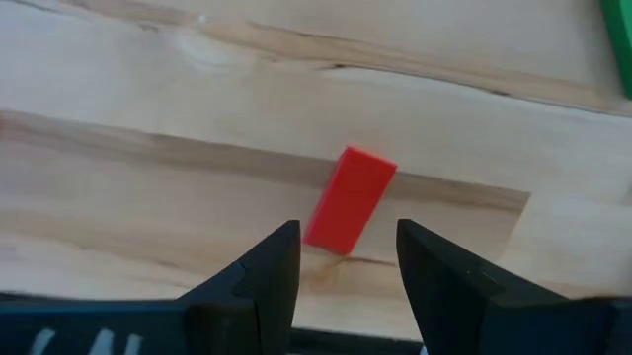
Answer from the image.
The image puts the red eraser at (351,198) at a depth of 12.7 cm.
